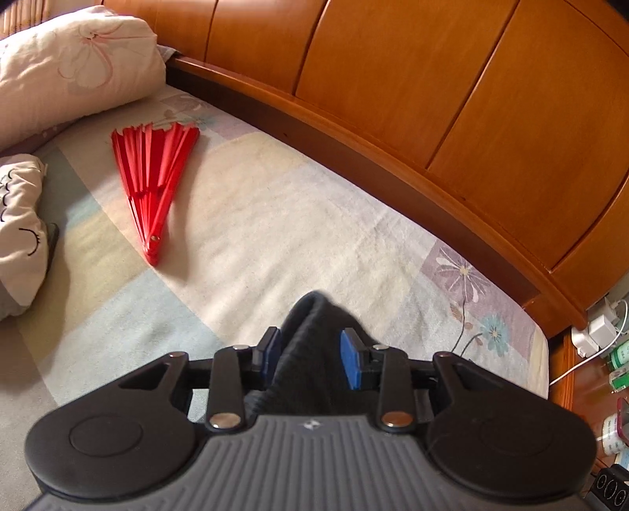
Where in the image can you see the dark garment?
(311,346)

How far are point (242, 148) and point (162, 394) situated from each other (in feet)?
1.45

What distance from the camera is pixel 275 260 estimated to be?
0.33 metres

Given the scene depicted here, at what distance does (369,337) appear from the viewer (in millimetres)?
294

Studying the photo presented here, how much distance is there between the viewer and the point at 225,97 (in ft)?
1.64

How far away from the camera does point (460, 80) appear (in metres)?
0.30

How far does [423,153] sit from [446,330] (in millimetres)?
249

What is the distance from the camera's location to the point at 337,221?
0.39m

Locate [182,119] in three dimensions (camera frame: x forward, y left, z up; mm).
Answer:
(451, 236, 267)

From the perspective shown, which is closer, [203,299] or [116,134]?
[203,299]

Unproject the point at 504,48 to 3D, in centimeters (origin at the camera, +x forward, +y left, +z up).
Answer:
(23.8, -25.2, 28.3)

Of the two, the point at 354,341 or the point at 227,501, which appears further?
the point at 354,341

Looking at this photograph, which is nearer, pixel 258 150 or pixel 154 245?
pixel 154 245

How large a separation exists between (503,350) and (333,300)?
252 mm

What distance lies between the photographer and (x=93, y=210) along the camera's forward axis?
0.974 feet

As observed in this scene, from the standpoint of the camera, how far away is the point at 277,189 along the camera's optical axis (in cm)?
39.7

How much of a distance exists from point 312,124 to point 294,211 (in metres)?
0.17

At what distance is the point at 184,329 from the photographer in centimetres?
25.4
